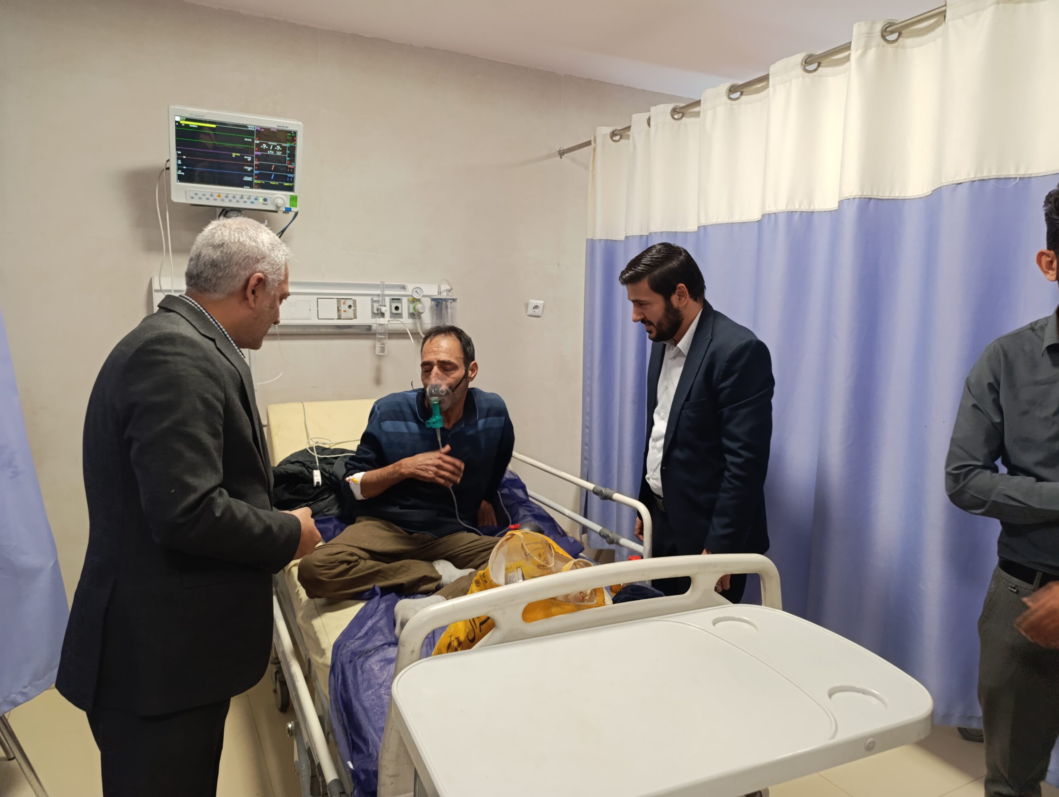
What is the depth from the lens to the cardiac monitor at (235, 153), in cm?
233.5
